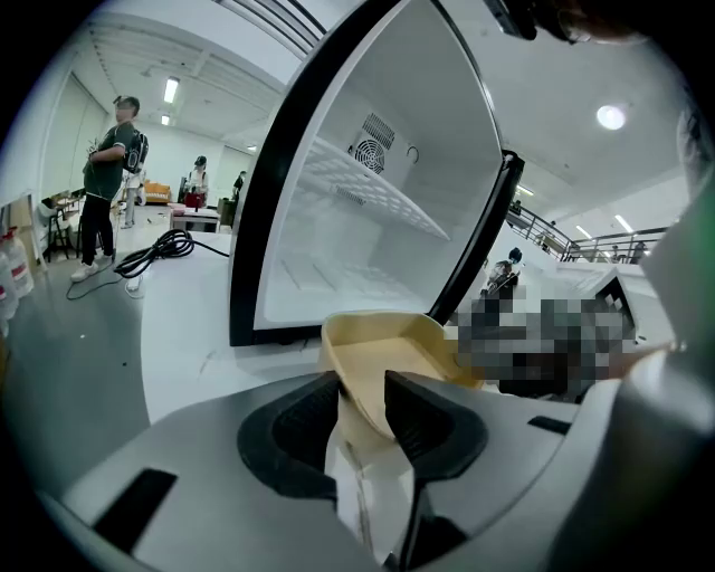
For this image, determine the depth of the fridge @ x=369, y=213. Roughly is fine. Spell it out.
Forty centimetres.
Say the depth of the spot at pixel x=284, y=274. Roughly is fine. Spell it out.
Twenty-four centimetres.
Which is at a greater distance from the camera, the container @ x=391, y=348 or the spot at pixel x=477, y=169?
The spot at pixel x=477, y=169.
Depth estimate for the spot at pixel x=207, y=296, please. Roughly is fine. Spell it out.
Twenty centimetres.
I want to know how far the container @ x=391, y=348 is from the fridge @ x=369, y=213. Roughly is fine. Spell it out.
Thirty-four centimetres.
quick q: the spot at pixel x=379, y=181 under 30 centimetres from the cam?
Yes.
